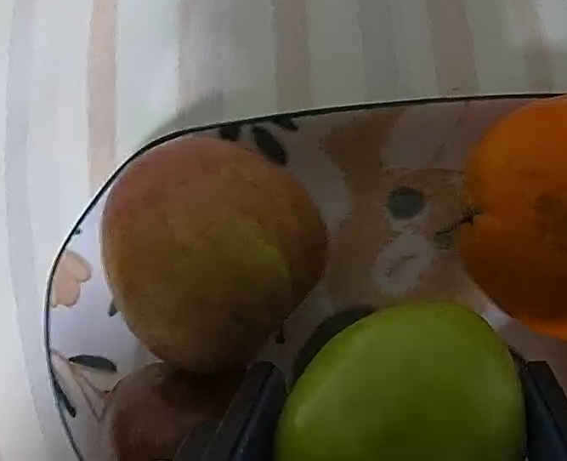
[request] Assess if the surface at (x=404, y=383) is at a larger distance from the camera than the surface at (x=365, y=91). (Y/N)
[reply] N.
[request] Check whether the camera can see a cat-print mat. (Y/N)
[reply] N.
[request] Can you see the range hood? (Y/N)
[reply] N.
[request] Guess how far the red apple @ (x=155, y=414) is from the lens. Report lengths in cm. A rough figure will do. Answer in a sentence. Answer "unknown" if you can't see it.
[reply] The camera is 13 cm from the red apple @ (x=155, y=414).
